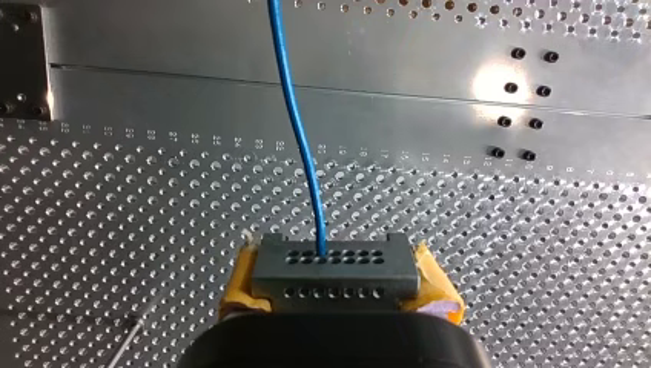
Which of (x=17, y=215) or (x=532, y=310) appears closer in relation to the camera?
(x=17, y=215)

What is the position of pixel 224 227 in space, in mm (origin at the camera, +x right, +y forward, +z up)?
(-103, 462, -31)

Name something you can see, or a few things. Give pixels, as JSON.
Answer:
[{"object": "connector", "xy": [337, 269]}]

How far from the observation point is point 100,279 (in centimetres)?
47.8

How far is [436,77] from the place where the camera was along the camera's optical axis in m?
0.419

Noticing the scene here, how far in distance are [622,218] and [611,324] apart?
123mm

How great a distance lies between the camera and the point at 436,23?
40.5cm

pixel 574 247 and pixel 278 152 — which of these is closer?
pixel 278 152

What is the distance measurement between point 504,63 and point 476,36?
0.036 meters

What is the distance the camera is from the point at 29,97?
41.7cm

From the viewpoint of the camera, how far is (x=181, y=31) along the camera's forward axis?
406 millimetres

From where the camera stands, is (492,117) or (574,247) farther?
(574,247)

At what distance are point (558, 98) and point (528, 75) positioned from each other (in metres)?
0.036

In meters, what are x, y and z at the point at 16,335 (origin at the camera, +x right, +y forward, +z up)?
(-0.335, 0.497, -0.149)

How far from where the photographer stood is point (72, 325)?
495mm

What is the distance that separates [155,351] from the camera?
1.659 feet

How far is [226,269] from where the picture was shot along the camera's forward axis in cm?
47.8

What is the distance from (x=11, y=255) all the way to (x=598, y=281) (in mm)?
603
